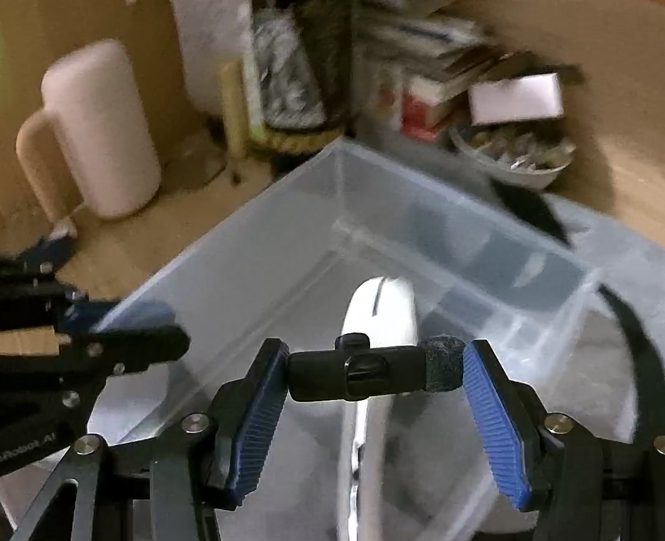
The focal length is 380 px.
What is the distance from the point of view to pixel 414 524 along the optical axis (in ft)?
0.501

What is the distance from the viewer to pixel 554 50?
26.0 centimetres

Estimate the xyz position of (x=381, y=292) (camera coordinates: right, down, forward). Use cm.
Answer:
(2.4, 1.1, 19.0)

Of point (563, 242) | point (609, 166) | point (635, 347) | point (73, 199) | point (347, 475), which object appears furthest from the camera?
point (73, 199)

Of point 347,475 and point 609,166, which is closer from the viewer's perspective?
point 347,475

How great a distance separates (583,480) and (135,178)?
0.359m

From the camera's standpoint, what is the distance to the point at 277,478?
0.566 feet

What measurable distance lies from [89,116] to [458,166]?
0.983 ft

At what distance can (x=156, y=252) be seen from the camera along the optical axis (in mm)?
295

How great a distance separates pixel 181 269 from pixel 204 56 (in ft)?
0.919

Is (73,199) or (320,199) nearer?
(320,199)

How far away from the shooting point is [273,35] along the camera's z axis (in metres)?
0.215

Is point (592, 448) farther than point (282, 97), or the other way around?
point (282, 97)

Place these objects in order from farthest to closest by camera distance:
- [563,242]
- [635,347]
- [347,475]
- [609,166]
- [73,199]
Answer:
[73,199] > [609,166] > [563,242] > [635,347] > [347,475]

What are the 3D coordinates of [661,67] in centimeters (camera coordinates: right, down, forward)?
(26.8, -16.9, 19.6)

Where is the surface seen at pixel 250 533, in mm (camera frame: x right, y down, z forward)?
(-44, 128, 154)

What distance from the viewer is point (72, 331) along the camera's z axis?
0.141 metres

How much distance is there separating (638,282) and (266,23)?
0.330 metres

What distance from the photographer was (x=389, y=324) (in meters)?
0.178

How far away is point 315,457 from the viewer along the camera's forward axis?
179 mm

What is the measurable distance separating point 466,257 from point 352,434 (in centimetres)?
11.4

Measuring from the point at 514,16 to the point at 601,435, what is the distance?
1.128 ft

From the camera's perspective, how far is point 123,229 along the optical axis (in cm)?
31.7
